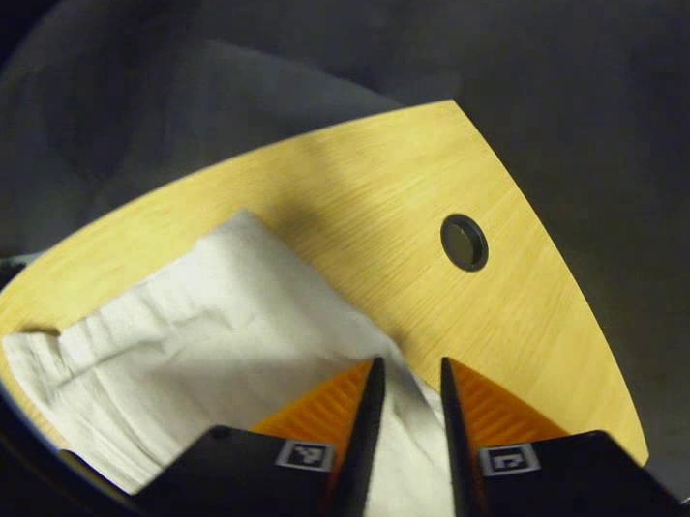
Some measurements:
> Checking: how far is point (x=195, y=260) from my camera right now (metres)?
Roughly 0.171 metres
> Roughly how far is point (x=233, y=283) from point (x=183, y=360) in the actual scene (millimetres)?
Roughly 60 millimetres
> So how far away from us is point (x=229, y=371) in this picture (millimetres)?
Roughly 151 millimetres
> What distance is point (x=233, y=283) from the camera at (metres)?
Roughly 0.170 metres
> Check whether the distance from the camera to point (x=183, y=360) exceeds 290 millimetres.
No
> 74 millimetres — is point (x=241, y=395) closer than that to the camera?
No
